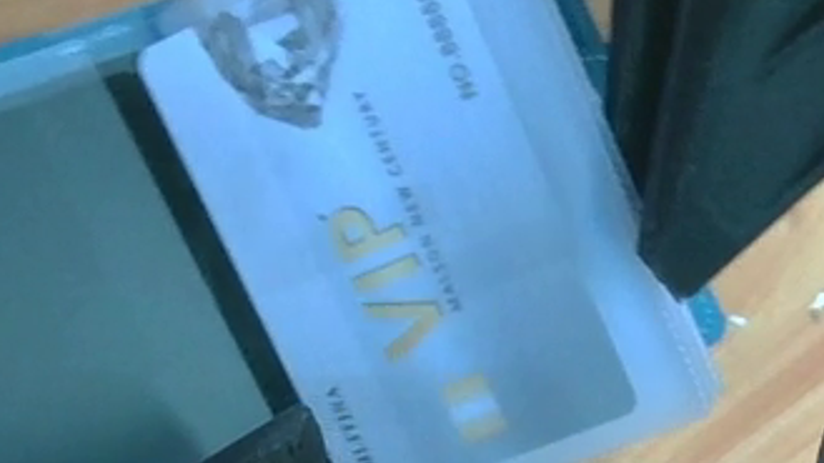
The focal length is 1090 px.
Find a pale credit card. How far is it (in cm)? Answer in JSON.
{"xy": [369, 86], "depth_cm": 16.8}
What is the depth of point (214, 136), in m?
0.175
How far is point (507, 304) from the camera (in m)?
0.175
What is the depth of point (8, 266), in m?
0.164
